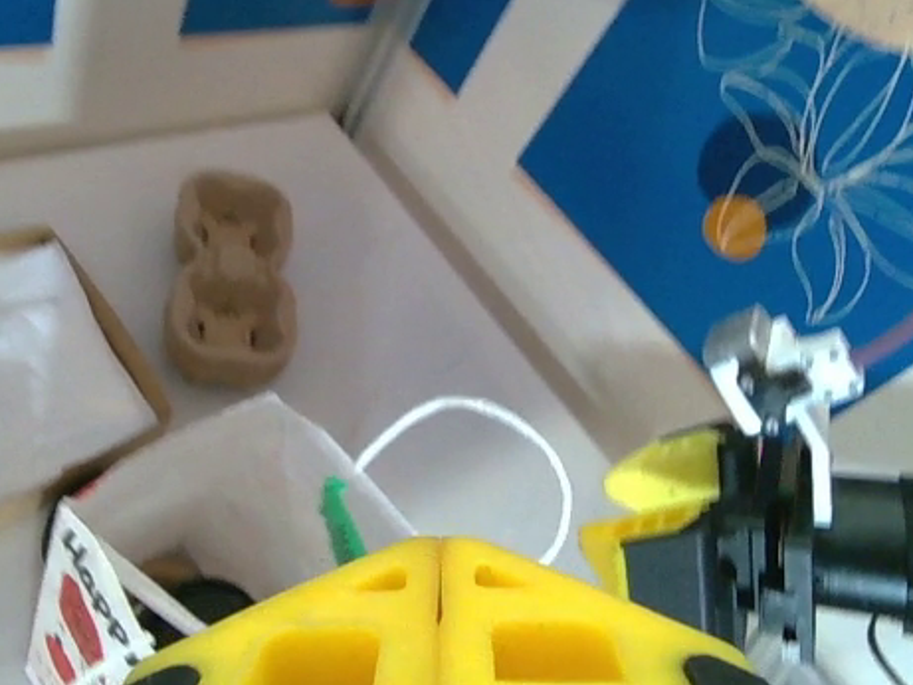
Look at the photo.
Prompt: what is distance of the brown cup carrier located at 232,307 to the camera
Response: Estimated at 70.1cm.

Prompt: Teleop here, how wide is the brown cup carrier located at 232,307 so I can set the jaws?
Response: It's about 9.3cm across.

